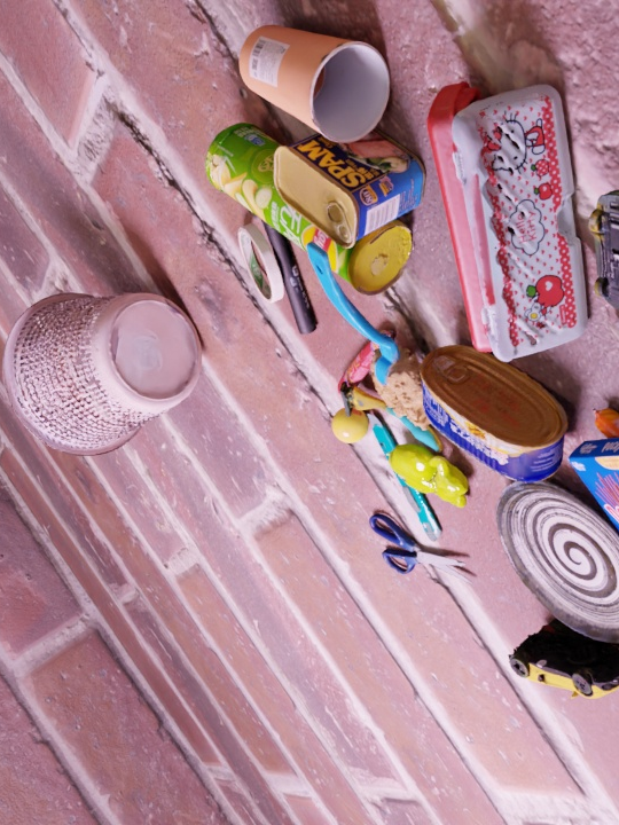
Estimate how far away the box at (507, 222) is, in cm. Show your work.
Opposite edges: (465, 83), (511, 360)
Real span parallel to the image plane ≈ 20.7 cm
Span in pixels = √((511 − 465)² + (360 − 83)²) = 281 px
Focal length ≈ 1050 px
Depth = focal length × real span ÷ span in pixels = 1050 × 20.7 ÷ 281 = 77.3 cm
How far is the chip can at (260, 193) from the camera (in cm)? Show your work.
Opposite edges: (223, 129), (408, 260)
Real span parallel to the image plane ≈ 20.7 cm
Span in pixels = √((408 − 223)² + (260 − 129)²) = 227 px
Depth = focal length × real span ÷ span in pixels = 1050 × 20.7 ÷ 227 = 95.7 cm
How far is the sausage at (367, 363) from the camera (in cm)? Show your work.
Opposite edges: (384, 329), (345, 391)
Real span parallel to the image plane ≈ 7.5 cm
Span in pixels = √((384 − 345)² + (391 − 329)²) = 73 px
Depth = focal length × real span ÷ span in pixels = 1050 × 7.5 ÷ 73 = 107.9 cm
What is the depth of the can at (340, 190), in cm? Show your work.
Opposite edges: (274, 183), (424, 183)
Real span parallel to the image plane ≈ 12.6 cm
Span in pixels = 424 − 274 = 150 px
Depth = focal length × real span ÷ span in pixels = 1050 × 12.6 ÷ 150 = 88.2 cm
